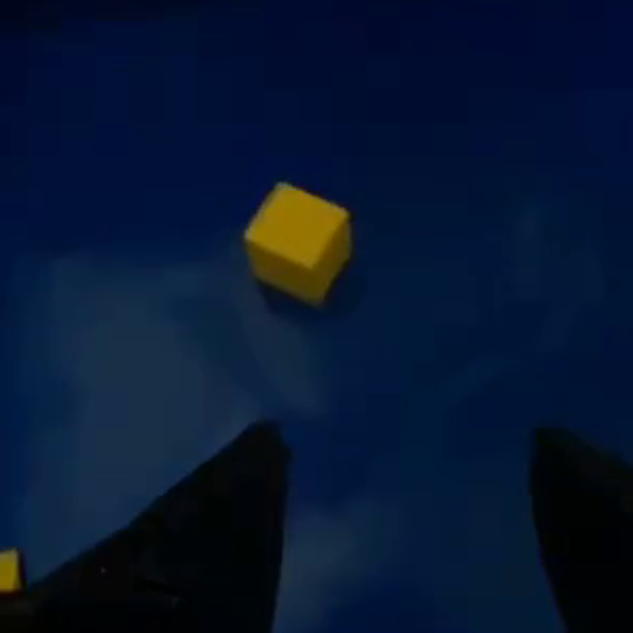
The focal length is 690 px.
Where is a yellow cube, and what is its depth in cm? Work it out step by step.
Location: (297, 240)
Edges: (250, 222), (346, 265)
Span in pixels = sqrt((346 - 250)**2 + (265 - 222)**2) = 105 px
True span ~ 4.2 cm
Depth = focal length * true span / span in pixels = 690 * 4.2 / 105 = 27.6 cm
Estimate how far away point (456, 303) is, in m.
0.272
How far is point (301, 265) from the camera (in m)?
0.254
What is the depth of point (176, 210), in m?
0.300
